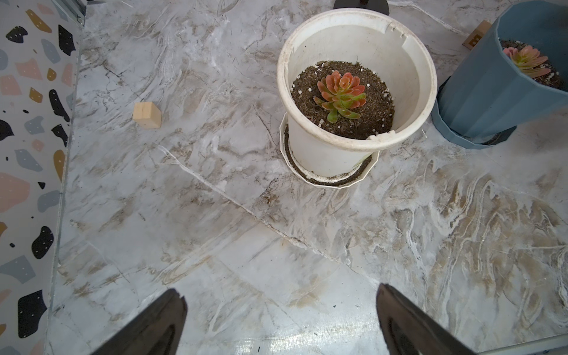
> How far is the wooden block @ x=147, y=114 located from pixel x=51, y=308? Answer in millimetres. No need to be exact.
around 298 mm
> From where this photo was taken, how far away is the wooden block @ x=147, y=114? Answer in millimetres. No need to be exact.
around 327 mm
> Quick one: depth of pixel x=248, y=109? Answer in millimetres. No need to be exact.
around 359 mm
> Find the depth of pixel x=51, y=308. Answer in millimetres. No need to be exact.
around 281 mm
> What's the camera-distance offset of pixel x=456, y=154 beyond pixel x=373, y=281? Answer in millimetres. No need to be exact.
around 48 mm
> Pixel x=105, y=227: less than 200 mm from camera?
no
